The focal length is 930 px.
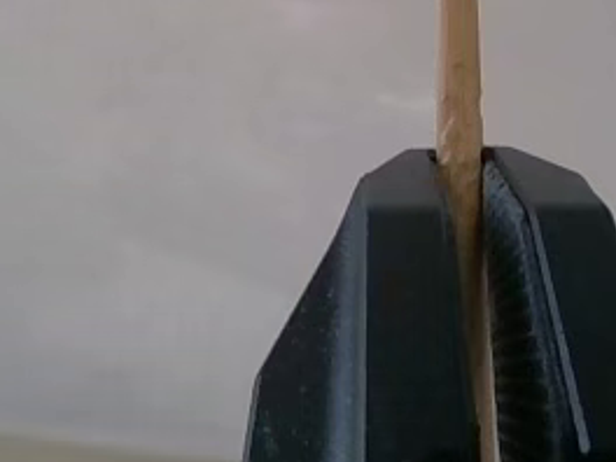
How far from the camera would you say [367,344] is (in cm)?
6.6

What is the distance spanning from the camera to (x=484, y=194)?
0.091m

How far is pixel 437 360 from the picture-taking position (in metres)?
0.065

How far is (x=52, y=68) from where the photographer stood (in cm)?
52.3

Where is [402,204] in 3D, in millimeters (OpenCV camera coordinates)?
(8, -2, 76)

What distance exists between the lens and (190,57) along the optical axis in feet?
1.677

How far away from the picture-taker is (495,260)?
85mm

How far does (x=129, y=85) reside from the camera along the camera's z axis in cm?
52.3

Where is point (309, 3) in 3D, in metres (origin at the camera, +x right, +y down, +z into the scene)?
(0.001, -0.122, 0.487)

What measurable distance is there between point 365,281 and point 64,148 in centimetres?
50.4

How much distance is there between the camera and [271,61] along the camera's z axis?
507 millimetres

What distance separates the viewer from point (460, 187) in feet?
0.302

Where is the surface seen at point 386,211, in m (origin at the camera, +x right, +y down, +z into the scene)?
(0.006, -0.002, 0.074)
